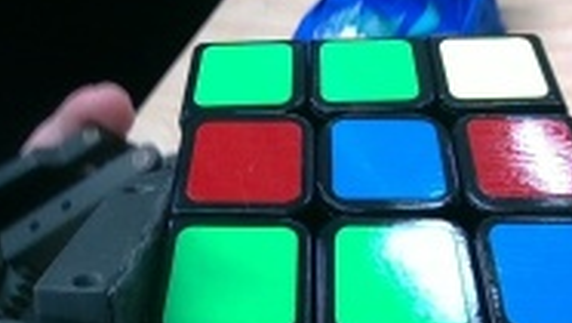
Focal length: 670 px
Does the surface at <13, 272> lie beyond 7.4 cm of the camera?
yep
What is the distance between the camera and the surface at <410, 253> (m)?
0.083
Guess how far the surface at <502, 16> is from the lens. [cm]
33.2
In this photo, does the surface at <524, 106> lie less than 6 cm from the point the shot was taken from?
nope
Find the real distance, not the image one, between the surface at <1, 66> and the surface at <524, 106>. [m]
1.001
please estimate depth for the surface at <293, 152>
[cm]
9.3
